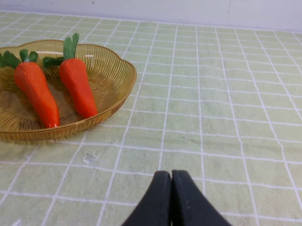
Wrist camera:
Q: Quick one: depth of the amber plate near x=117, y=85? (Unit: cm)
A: 44.0 cm
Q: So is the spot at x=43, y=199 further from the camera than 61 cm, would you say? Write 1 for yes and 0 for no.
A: 0
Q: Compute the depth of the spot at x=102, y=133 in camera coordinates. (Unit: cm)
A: 36.0 cm
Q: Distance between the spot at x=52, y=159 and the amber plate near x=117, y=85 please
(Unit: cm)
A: 16.3 cm
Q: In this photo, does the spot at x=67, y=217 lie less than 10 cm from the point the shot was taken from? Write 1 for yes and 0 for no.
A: 0
